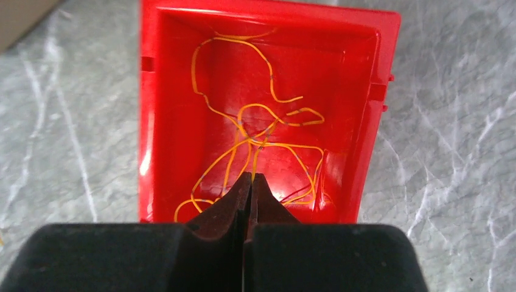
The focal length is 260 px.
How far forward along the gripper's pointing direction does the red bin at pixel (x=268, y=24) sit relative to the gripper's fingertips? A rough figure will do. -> Approx. 0.04 metres.
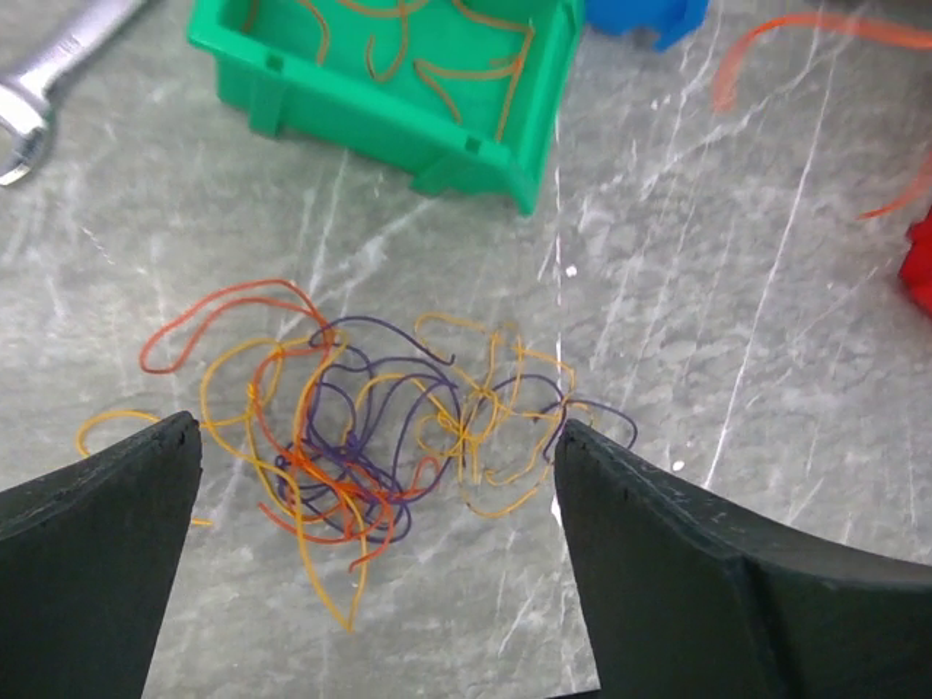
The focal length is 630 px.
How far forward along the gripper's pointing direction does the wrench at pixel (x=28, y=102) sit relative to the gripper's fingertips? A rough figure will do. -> Approx. 0.19 metres.
